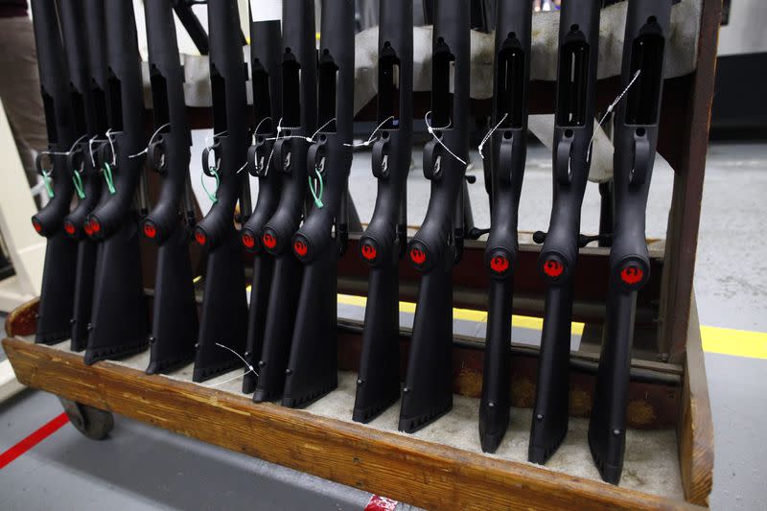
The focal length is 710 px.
> I'm about to grab the black plastic trigger guard seen at x=640, y=158. How wide is it?
0.020 meters
> What distance is there between the black rubber wheel seen at x=88, y=419 and the black plastic trigger guard seen at x=640, y=158?
1.251 meters
